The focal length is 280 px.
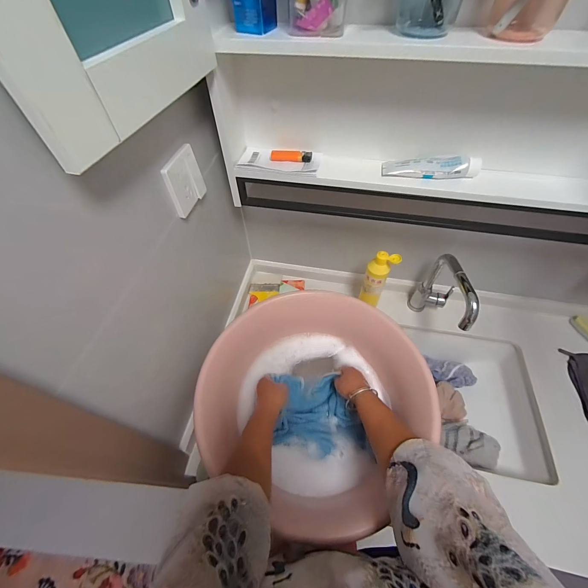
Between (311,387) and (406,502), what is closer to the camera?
(406,502)

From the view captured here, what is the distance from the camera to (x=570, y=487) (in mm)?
561

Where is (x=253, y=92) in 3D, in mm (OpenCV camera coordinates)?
(-76, -380, 530)

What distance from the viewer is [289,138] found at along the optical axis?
1.949 feet

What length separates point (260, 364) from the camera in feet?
2.125

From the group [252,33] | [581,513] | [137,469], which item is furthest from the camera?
[581,513]

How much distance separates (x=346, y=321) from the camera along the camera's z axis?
25.86 inches

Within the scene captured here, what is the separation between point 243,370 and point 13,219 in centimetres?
46.0

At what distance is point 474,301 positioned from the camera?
56.0cm

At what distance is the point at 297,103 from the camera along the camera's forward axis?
0.556 m

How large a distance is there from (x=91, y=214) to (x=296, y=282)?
2.026 feet

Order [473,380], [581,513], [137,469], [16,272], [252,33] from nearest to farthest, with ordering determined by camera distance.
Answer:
[16,272] < [252,33] < [137,469] < [581,513] < [473,380]

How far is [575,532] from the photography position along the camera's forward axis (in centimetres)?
53.9

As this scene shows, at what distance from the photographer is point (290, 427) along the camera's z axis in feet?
1.943

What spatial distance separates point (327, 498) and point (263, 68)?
0.792m

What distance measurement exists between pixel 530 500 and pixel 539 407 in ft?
0.643

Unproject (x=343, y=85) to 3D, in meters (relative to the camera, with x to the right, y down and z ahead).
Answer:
(0.093, -0.394, 0.532)

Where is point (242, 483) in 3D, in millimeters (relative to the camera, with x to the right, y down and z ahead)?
(-67, 245, 364)

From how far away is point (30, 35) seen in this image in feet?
0.640

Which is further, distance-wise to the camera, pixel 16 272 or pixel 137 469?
pixel 137 469

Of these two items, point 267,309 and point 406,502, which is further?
point 267,309

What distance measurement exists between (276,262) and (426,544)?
732 mm

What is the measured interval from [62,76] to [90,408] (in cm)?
34.9
